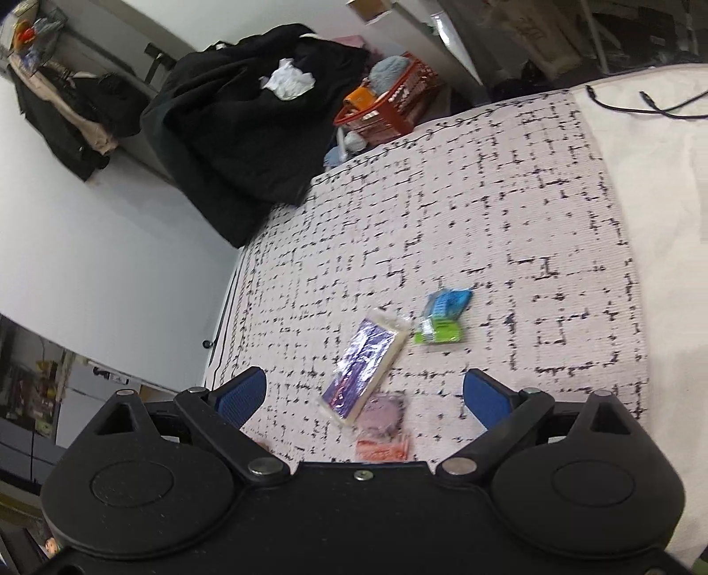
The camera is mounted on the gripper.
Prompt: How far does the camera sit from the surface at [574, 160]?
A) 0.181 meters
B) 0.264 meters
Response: B

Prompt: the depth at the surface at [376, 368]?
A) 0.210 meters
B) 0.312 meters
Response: B

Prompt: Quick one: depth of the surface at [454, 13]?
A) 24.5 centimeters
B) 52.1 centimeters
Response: B

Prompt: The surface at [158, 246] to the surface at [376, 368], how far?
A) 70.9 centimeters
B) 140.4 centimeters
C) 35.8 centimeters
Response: B

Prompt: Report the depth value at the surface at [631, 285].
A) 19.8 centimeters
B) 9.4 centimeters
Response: A

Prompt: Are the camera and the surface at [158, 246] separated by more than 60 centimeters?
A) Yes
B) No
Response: A

